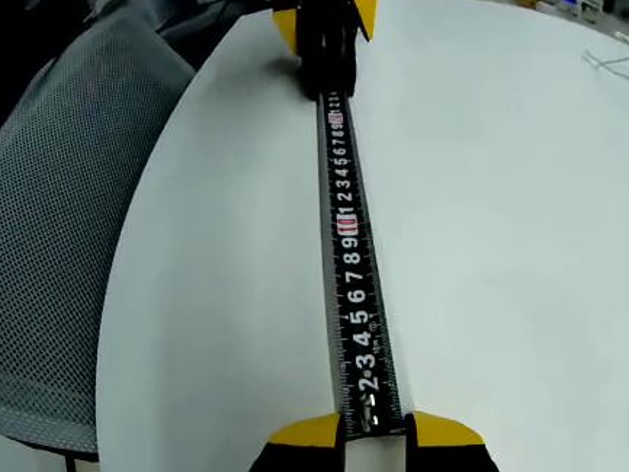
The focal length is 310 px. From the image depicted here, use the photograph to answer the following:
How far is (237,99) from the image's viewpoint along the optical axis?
26.4 cm

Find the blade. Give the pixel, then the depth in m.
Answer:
(352, 286), 0.146 m

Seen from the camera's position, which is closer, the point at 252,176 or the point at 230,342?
the point at 230,342

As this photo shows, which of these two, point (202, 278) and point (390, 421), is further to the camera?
point (202, 278)

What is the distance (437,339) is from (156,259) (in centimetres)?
17.3

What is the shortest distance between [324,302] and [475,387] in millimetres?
81

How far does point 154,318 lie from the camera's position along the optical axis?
0.160m

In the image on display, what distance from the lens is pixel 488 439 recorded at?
0.311 feet

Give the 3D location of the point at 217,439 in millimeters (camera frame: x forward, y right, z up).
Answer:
(119, -52, -94)

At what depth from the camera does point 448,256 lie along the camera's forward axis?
145 mm

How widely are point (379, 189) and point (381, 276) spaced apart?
5.5 cm

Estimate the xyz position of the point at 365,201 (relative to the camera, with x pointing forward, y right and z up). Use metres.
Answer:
(0.173, 0.029, 0.020)

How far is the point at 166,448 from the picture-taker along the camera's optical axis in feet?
0.392

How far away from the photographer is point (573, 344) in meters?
0.104

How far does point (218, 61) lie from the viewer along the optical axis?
34.5cm

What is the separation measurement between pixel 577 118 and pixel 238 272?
0.293 metres

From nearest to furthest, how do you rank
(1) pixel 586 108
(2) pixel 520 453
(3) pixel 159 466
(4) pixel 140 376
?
(2) pixel 520 453, (3) pixel 159 466, (4) pixel 140 376, (1) pixel 586 108

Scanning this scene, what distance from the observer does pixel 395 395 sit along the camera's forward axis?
11.2cm
